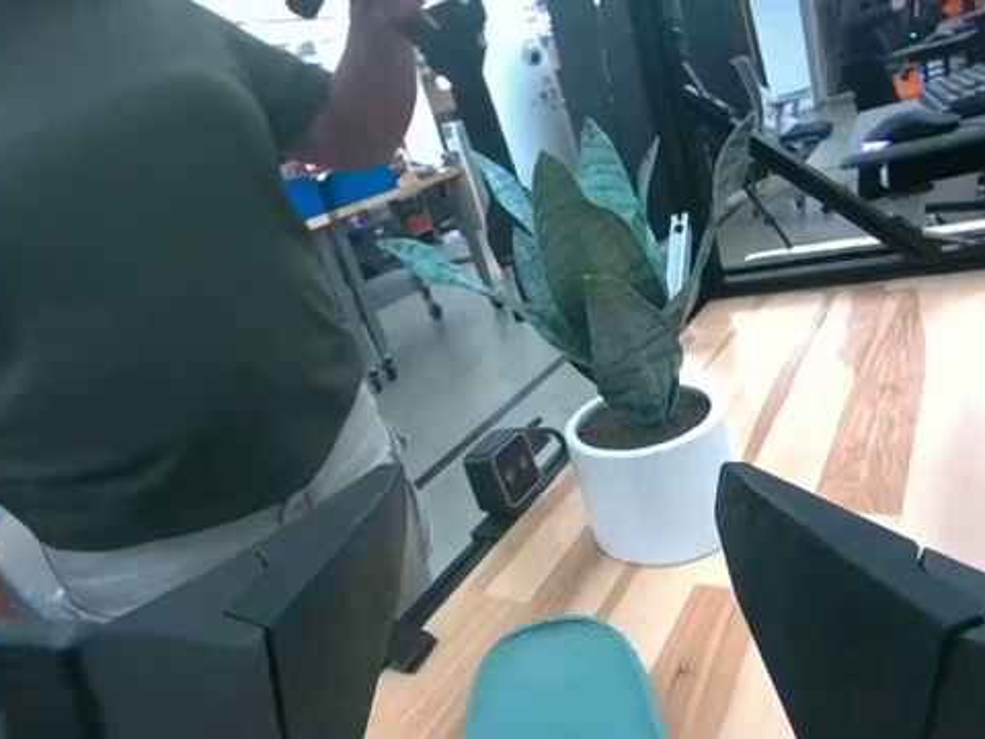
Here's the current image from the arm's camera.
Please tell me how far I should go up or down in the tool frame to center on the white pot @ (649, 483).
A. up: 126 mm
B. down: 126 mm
B
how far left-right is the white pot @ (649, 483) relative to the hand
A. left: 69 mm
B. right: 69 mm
B
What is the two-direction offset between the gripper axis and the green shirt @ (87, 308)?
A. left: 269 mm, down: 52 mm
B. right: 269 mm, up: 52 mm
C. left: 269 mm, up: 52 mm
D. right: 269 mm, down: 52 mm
A
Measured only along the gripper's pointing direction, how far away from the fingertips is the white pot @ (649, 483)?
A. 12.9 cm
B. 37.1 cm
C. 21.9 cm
C
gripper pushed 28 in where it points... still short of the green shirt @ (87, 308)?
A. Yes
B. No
B
